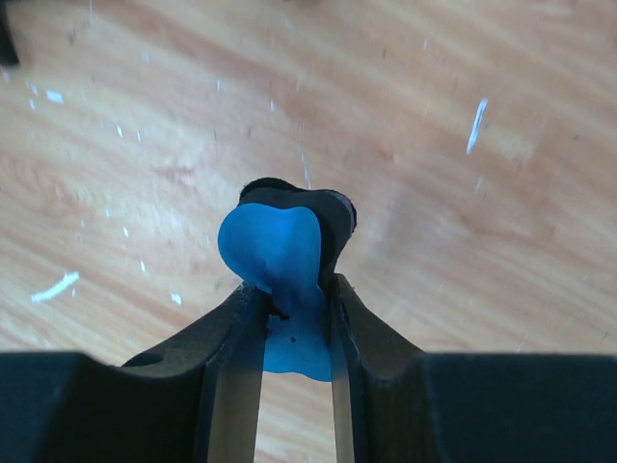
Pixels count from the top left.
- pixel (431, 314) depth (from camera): 0.229 m
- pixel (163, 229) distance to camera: 0.228 m
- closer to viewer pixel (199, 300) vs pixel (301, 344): pixel (301, 344)
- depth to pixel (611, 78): 0.198 m
